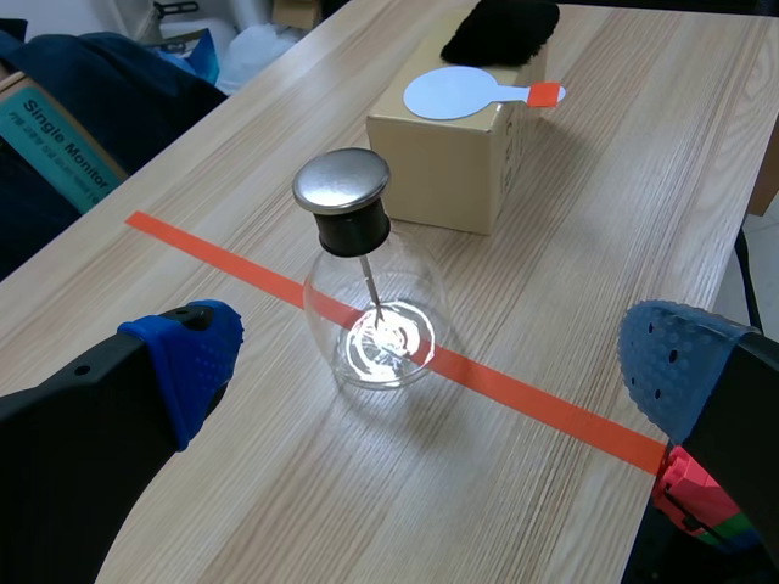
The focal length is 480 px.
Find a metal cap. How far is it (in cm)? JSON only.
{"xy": [342, 181], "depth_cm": 23.3}
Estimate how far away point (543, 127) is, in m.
0.47
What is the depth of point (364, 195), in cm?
22.5
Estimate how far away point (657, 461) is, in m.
0.28
